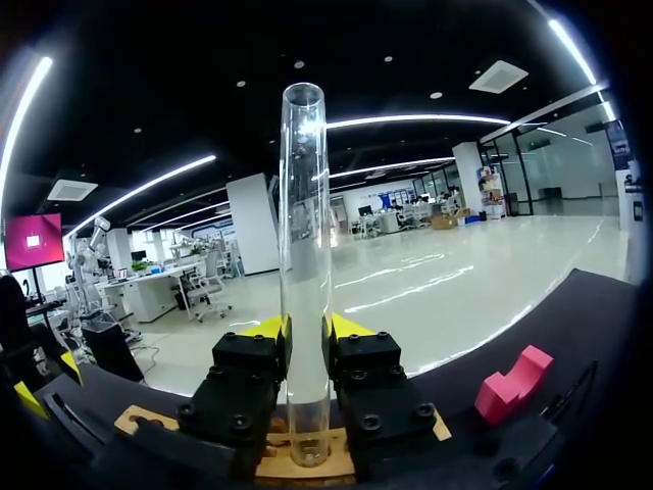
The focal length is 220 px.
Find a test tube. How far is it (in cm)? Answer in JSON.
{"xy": [304, 230], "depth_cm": 9.0}
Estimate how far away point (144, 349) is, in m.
1.68
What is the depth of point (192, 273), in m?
3.08
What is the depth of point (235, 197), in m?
4.90
